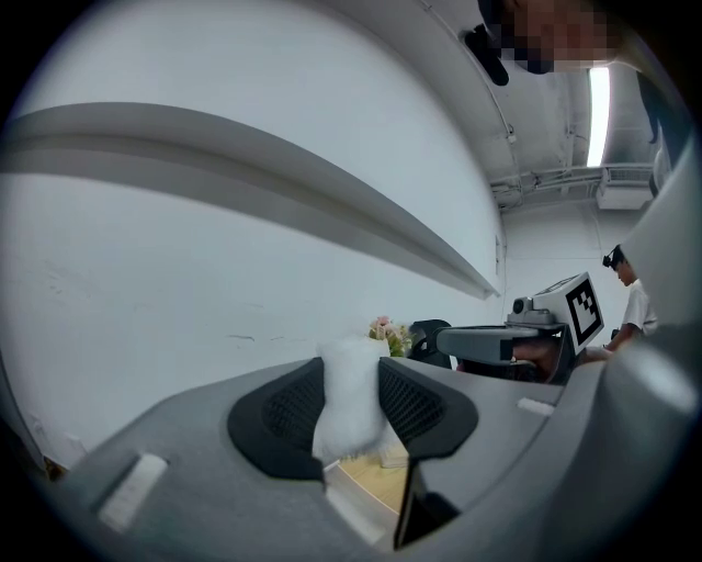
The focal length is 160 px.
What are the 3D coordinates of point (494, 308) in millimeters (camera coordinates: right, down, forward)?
(2549, 555, 2428)

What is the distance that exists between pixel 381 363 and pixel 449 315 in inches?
55.54

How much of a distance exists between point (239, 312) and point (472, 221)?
162.9cm

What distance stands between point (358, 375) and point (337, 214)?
607 millimetres

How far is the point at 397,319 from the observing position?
83.7cm

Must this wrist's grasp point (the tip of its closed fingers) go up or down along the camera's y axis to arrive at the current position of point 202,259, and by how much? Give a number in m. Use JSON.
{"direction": "up", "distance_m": 0.105}

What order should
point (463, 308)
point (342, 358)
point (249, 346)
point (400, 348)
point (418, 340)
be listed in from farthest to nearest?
point (463, 308), point (418, 340), point (400, 348), point (249, 346), point (342, 358)

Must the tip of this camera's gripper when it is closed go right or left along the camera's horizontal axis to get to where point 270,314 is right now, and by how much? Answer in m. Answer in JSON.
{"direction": "left", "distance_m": 0.265}

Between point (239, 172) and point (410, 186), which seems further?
point (410, 186)

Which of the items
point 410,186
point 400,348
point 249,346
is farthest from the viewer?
point 410,186

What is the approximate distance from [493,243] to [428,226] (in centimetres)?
184.3

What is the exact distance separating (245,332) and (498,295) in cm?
342.4

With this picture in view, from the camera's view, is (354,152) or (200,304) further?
(354,152)

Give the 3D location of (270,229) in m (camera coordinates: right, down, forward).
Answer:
(-0.257, -0.152, 0.477)

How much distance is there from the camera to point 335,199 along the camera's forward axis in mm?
597

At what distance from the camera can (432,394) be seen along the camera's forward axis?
0.062 metres

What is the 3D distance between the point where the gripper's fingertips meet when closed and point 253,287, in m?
0.457

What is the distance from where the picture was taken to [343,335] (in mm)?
643

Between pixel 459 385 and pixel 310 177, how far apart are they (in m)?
0.591

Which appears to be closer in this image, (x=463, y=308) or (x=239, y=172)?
(x=239, y=172)

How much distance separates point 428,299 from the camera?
3.354ft

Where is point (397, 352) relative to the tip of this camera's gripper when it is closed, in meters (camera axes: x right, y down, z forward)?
(0.146, 0.203, 0.419)

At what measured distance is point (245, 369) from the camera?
426mm

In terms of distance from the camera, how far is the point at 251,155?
1.229ft

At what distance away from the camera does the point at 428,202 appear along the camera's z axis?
2.345ft

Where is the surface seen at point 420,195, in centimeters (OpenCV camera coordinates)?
(30.8, -37.4, 67.5)

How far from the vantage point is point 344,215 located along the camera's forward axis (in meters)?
0.638
